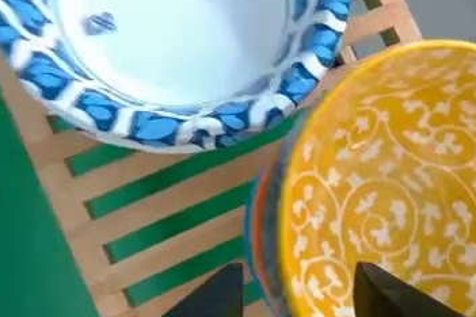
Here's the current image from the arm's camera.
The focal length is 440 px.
The golden-yellow bowl @ (442, 186) lies to the gripper's right.
Measured against the claw, the light blue bowl @ (63, 23) lies left.
Measured from the camera, the golden-yellow bowl @ (442, 186) is 182 mm away.
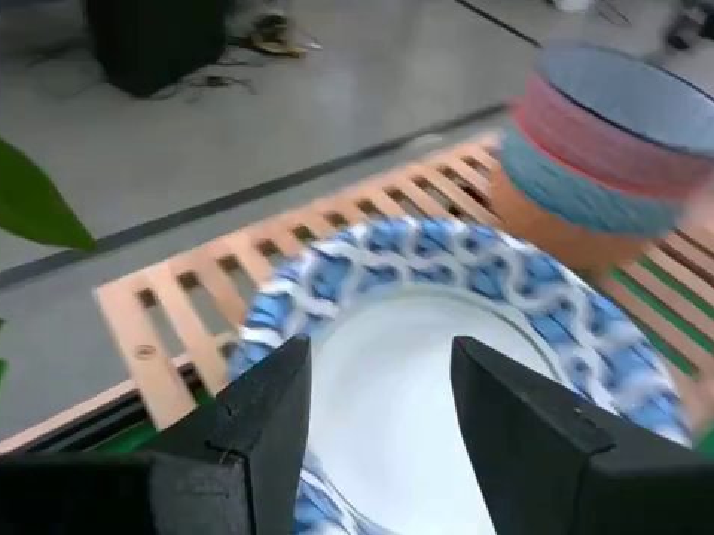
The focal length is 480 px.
The light blue bowl @ (610, 210) lies to the gripper's right.
Measured from the camera, the light blue bowl @ (610, 210) is 253 mm away.
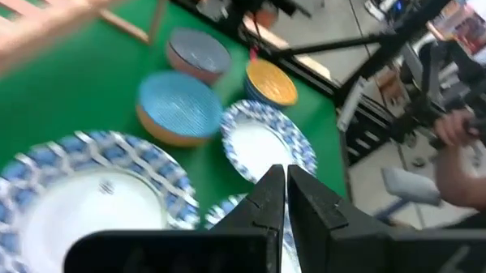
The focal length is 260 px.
The light blue bowl @ (179, 102) lies to the gripper's left.
Measured from the camera, the light blue bowl @ (179, 102) is 410 mm away.
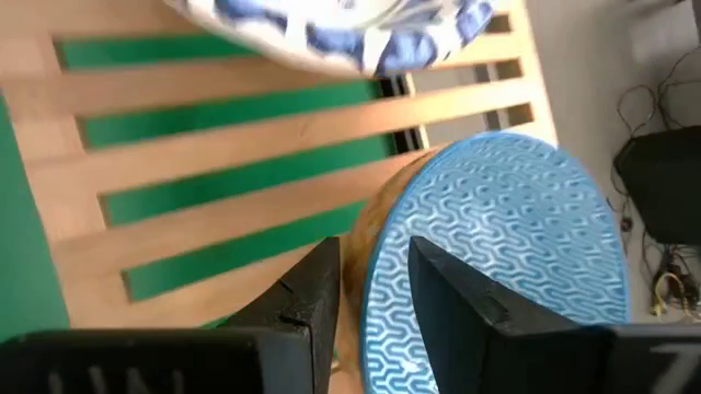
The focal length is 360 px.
The light blue bowl @ (502, 200) lies to the gripper's right.
Measured from the camera, the light blue bowl @ (502, 200) is 151 mm away.
